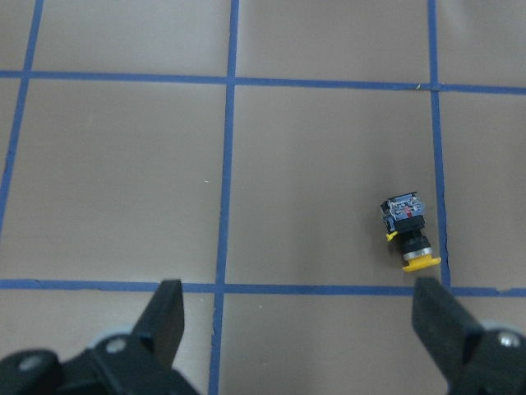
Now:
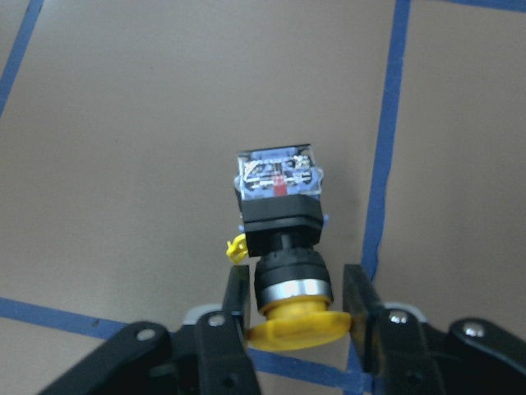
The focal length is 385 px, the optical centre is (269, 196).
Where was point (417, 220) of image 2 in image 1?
[462, 217]
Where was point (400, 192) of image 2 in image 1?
[452, 204]
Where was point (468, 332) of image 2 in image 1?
on the gripper
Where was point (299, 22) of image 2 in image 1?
[384, 118]
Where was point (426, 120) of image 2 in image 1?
[458, 165]
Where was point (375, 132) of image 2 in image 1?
[435, 174]
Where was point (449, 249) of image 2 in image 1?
[479, 228]
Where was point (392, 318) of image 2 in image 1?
on the gripper
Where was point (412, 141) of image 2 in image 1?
[454, 177]
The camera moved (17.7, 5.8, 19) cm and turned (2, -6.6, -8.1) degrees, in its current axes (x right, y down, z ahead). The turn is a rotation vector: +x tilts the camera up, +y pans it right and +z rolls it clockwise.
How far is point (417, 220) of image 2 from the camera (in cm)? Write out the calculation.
Match in image 1: (462, 217)
Lens distortion: small
With the camera's turn undone = (462, 217) rotated by (-2, 6.6, 8.1) degrees = (516, 265)
Disparity in x = 516 - 417 = 99 px
Pixels from centre = 516 - 269 = 247 px
Depth = (focal length × move right - pixels from centre × move ahead) / disparity = (385 × 17.7 - 247 × 19) / 99 = (6814.5 - 4693) / 99 = 2121.5 / 99 = 21.4 cm
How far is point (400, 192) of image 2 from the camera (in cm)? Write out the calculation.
Match in image 1: (452, 204)
Lens distortion: small
With the camera's turn undone = (452, 204) rotated by (-2, 6.6, 8.1) degrees = (506, 249)
Disparity in x = 506 - 400 = 106 px
Pixels from centre = 506 - 269 = 237 px
Depth = (focal length × move right - pixels from centre × move ahead) / disparity = (385 × 17.7 - 237 × 19) / 106 = (6814.5 - 4503) / 106 = 2311.5 / 106 = 21.8 cm
